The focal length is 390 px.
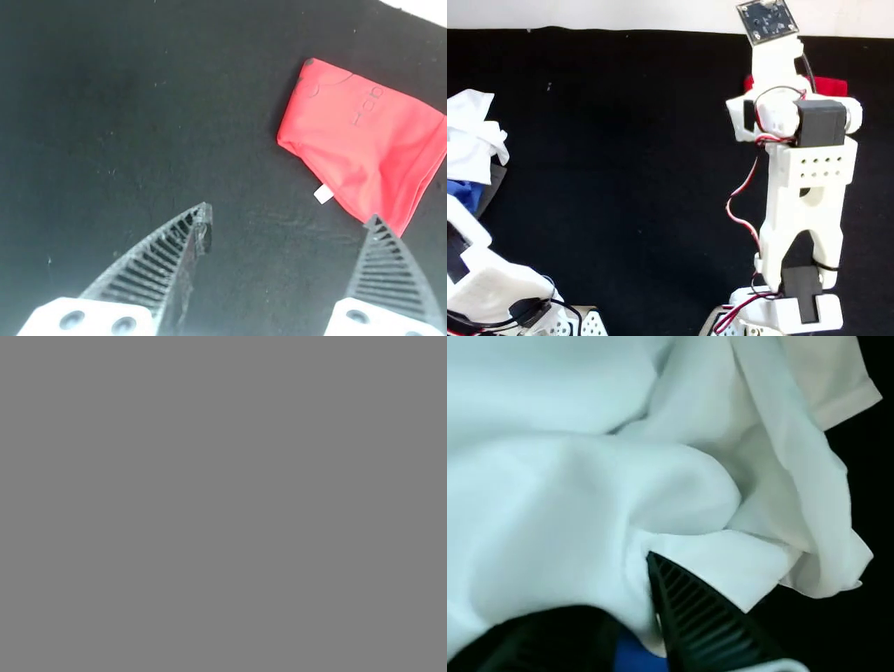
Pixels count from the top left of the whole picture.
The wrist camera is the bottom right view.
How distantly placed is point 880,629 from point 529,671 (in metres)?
0.222

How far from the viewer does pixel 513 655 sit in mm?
100

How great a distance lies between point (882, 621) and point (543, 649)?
8.54 inches

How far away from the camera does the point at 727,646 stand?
0.106 metres

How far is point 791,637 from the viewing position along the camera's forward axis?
246 millimetres

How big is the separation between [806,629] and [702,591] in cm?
14.6

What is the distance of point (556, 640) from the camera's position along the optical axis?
0.110 meters

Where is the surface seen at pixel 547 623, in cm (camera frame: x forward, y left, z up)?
(11.7, 3.6, -3.5)

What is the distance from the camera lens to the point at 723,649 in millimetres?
104

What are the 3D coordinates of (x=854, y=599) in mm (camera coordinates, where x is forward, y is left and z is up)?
(245, -117, -61)

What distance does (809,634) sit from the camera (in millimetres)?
245

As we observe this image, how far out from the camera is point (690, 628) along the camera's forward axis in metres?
0.114

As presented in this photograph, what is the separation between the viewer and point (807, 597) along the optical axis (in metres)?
0.249
